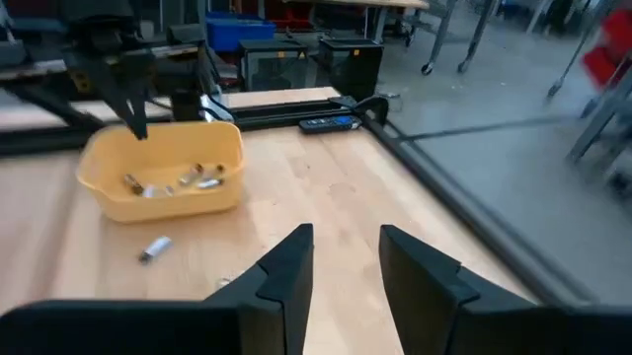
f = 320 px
deeper of point <328, 17> and point <511, 65>: point <511, 65>
range to point <554, 139>: 2.62 m
point <291, 299>-point <349, 16> closer to camera: point <291, 299>
point <165, 309> or point <566, 70> nearer camera: point <165, 309>
true distance point <554, 139> to point <328, 17>: 2.28 m
